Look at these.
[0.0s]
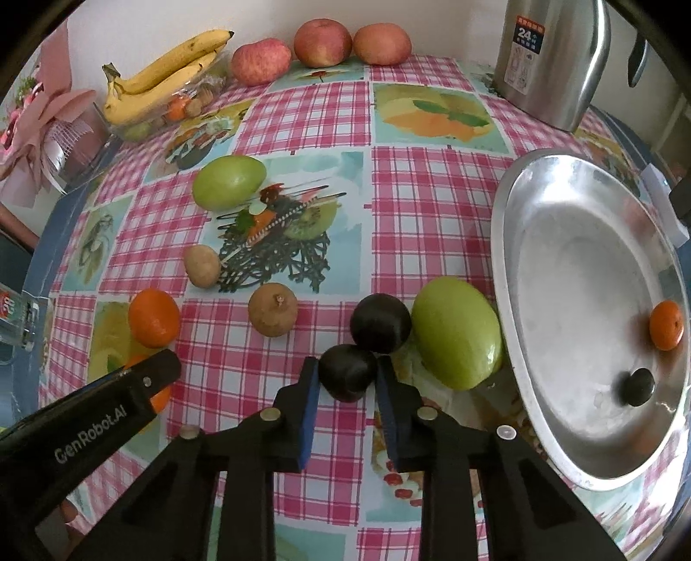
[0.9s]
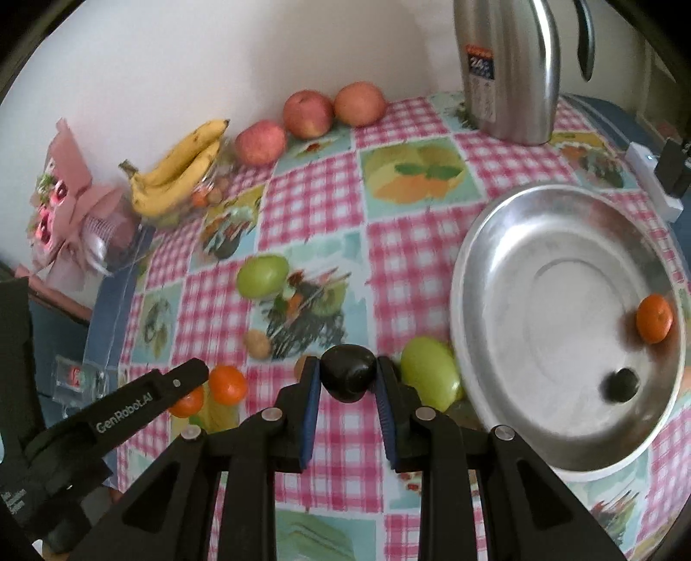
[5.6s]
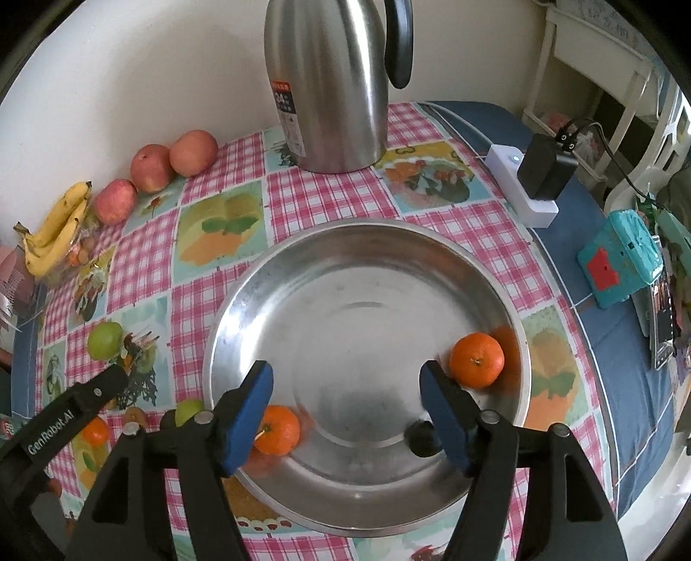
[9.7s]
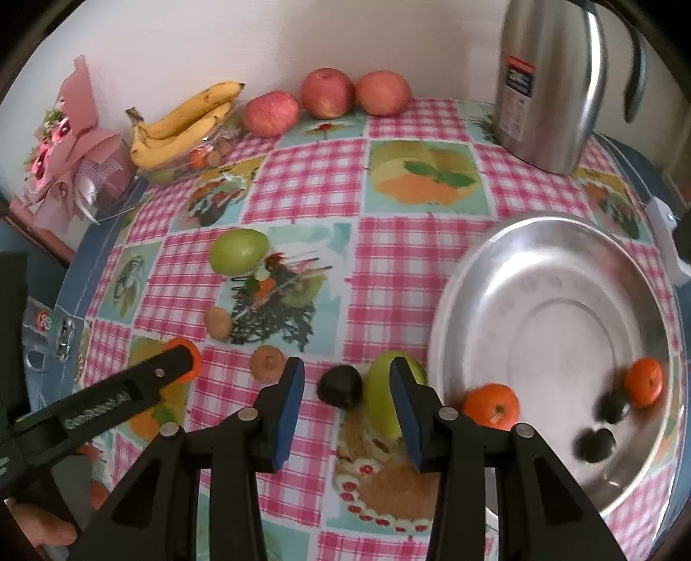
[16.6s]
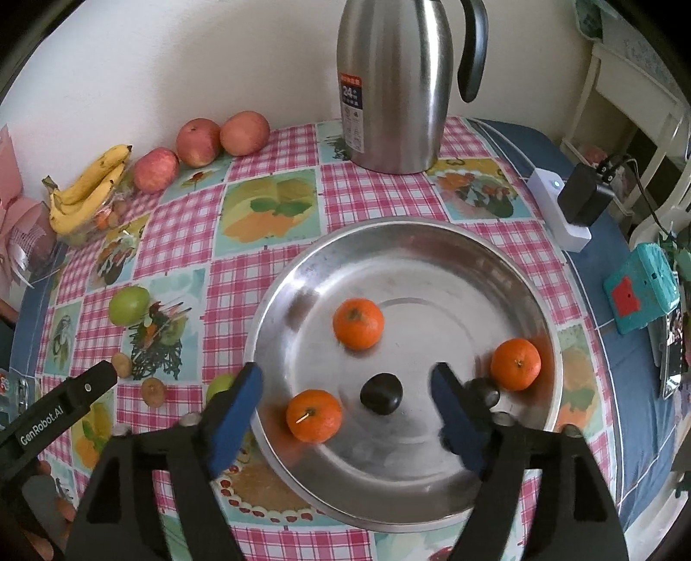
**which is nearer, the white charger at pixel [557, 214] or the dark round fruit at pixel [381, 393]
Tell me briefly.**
Pretty sure it's the dark round fruit.

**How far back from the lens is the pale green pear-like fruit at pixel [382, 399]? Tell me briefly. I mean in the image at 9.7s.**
The camera is 132 mm from the pale green pear-like fruit at pixel [382, 399].

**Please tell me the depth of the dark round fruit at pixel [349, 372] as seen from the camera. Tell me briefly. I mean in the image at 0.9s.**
The dark round fruit at pixel [349, 372] sits about 110 mm away.

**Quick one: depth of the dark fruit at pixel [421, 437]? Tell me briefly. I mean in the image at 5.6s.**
I'd say 154 mm.

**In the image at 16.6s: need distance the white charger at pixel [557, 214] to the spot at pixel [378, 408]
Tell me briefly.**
284 mm or so.

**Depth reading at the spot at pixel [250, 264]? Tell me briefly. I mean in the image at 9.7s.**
210 mm.

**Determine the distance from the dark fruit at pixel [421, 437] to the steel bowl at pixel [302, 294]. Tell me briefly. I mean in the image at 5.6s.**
Close to 145 mm.

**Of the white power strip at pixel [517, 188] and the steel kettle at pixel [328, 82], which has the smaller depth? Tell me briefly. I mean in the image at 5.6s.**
The steel kettle.

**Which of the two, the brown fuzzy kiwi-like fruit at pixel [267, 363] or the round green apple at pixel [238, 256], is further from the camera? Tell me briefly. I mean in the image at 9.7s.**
I'd go with the round green apple.

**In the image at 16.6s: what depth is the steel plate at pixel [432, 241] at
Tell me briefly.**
It's roughly 213 mm from the lens.

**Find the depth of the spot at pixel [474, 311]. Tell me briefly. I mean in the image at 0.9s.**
It's 168 mm away.

